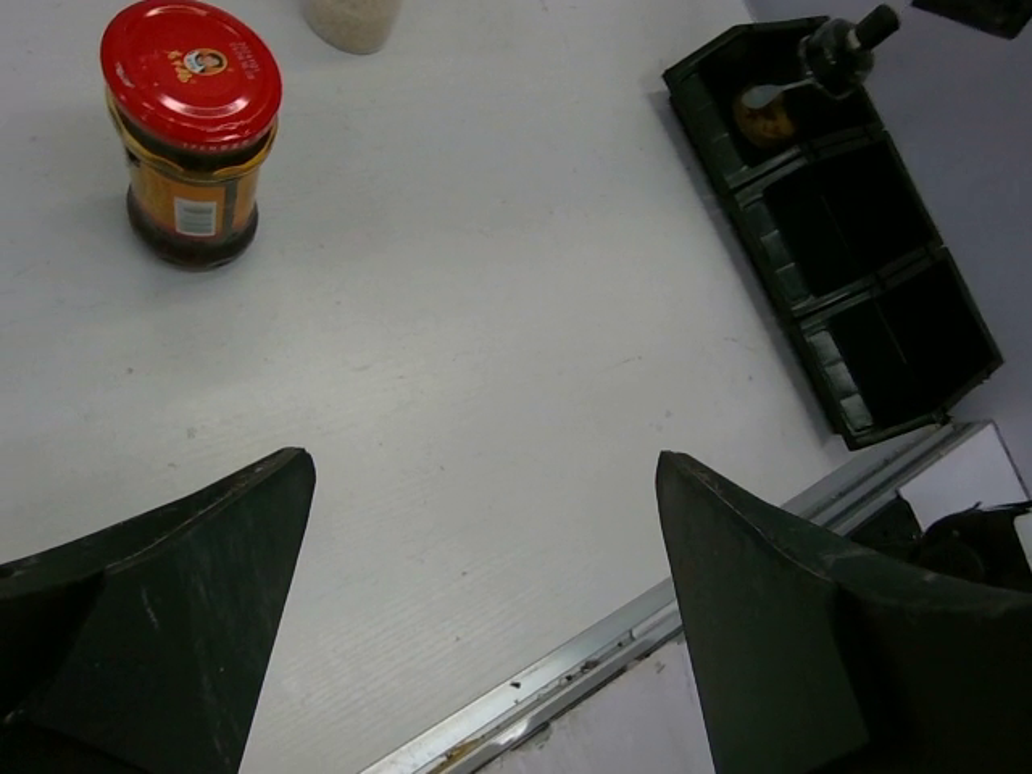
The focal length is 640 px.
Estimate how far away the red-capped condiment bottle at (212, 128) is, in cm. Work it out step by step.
Real size: about 6.3 cm
Edge pixels: (122, 142), (278, 118)
Size in pixels = sqrt((278 - 122)^2 + (142 - 118)^2) = 158 px
Depth = focal length * real size / size in pixels = 640 * 6.3 / 158 = 25.5 cm
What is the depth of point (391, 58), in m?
0.454
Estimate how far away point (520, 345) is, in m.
0.442
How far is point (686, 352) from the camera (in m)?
0.509
